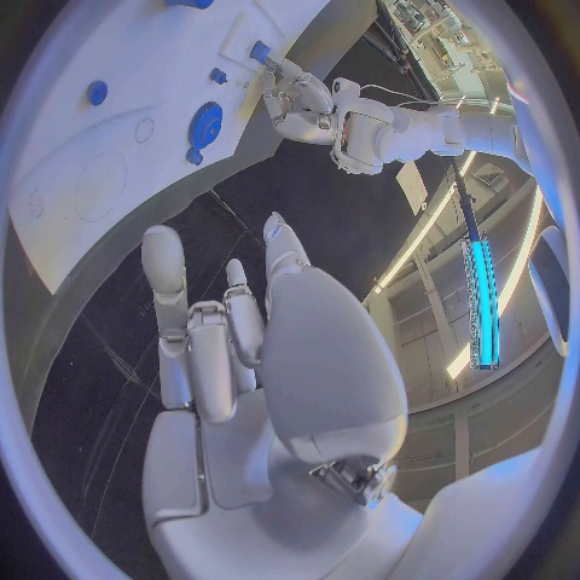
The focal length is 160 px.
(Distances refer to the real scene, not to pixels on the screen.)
Prompt: how far between the spot at pixel (150, 347) and the spot at pixel (220, 244)
Response: 520 mm

Prompt: When you look at this photo, can you tell me which of the two, the spot at pixel (400, 332) or the spot at pixel (365, 272), is positioned farther away from the camera that took it?
Response: The spot at pixel (400, 332)

Prompt: depth from camera for the spot at pixel (150, 347)
Response: 523 mm

